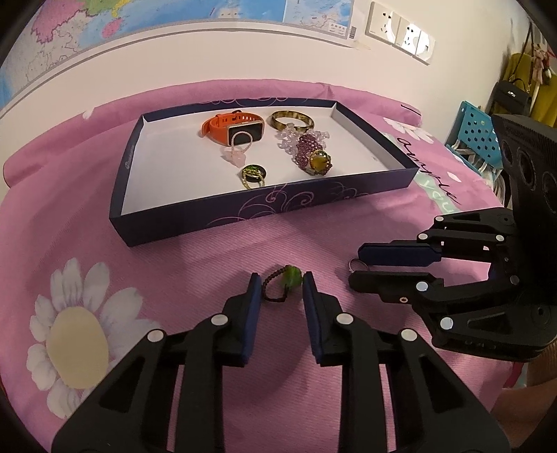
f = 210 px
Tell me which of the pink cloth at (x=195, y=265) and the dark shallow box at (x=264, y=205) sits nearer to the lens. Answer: The pink cloth.
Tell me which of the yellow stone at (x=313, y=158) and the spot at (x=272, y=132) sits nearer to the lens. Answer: The yellow stone at (x=313, y=158).
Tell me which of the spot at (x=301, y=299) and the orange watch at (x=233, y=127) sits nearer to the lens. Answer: The spot at (x=301, y=299).
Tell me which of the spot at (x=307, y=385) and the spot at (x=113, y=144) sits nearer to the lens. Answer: The spot at (x=307, y=385).
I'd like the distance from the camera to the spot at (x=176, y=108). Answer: 0.22 m.
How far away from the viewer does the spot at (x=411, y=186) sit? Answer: 0.23 m.
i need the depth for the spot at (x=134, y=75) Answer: 0.21 m.
